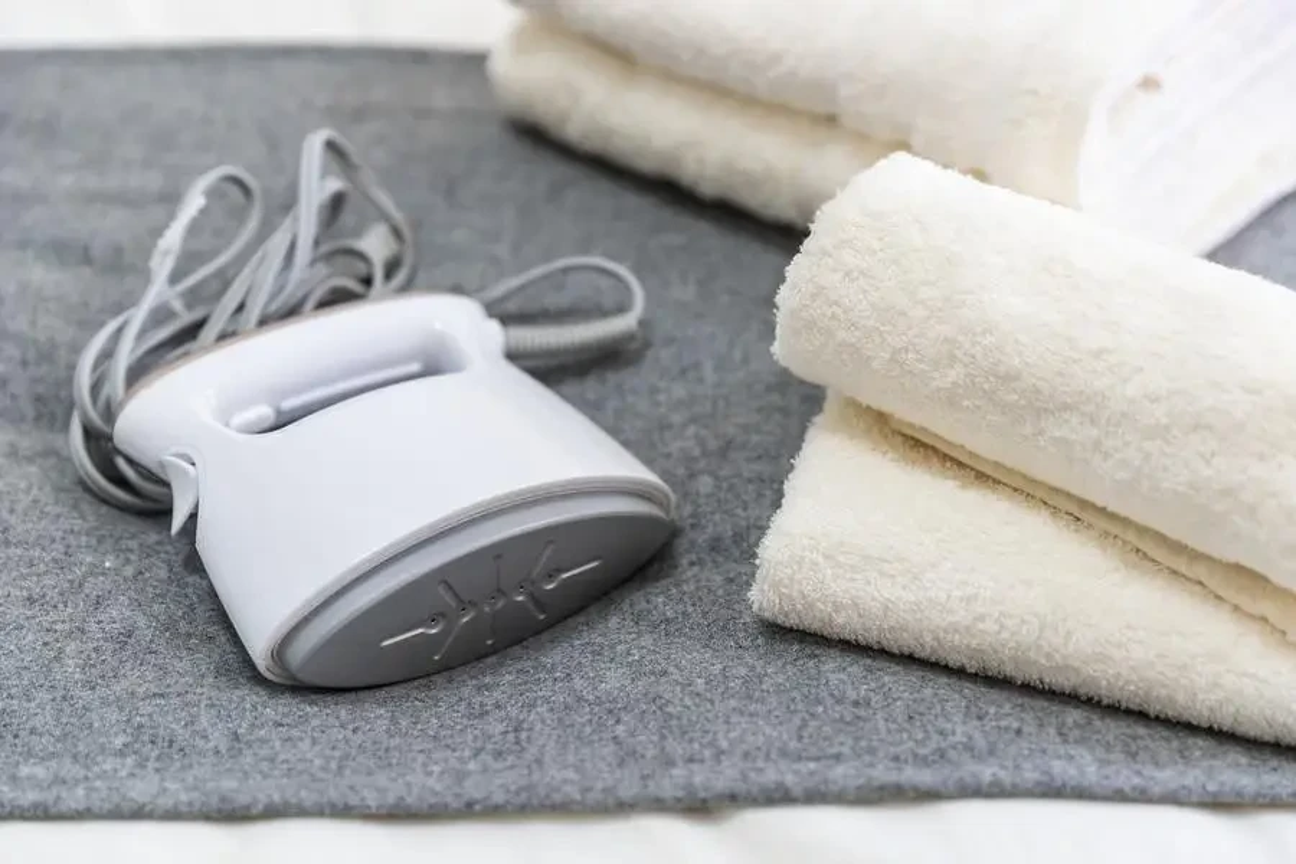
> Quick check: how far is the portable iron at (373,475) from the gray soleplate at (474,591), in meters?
Roughly 0.051 m
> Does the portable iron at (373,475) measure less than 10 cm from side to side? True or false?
False
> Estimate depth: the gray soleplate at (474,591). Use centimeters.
Roughly 65.6 cm
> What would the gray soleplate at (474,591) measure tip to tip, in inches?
Roughly 5.4 in
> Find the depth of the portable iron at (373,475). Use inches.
Roughly 26.0 in
